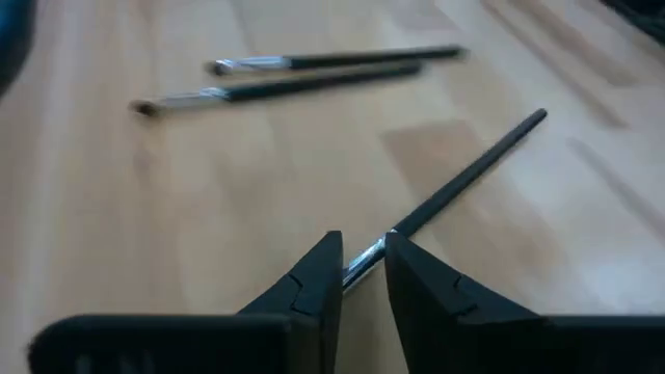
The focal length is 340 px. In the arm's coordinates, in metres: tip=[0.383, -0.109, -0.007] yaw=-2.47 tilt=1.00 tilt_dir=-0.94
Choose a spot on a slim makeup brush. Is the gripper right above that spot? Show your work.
Slim makeup brush: pixel (456, 186)
Where the gripper would land: (363, 259)
Error right in the image ≈ 0.040 m
Error up in the image ≈ 0.034 m
Image right, in the arm's axes = (cos(yaw), sin(yaw)) = (cos(-2.47), sin(-2.47)) = (-0.783, -0.622)
Image up, in the arm's axes = (-sin(yaw), cos(yaw)) = (0.622, -0.783)
Move = error right · image right + error up · image up = 0.040 · (-0.783, -0.622) + 0.034 · (0.622, -0.783) = (-0.010, -0.052) m
New position = tip + move = (0.383, -0.109) + (-0.010, -0.052) = (0.373, -0.161) m
Length of the move = √((-0.010)² + (-0.052)²) = 0.053 m
Lined up (within 0.02 m)? 0.053 ≥ 0.02, so no
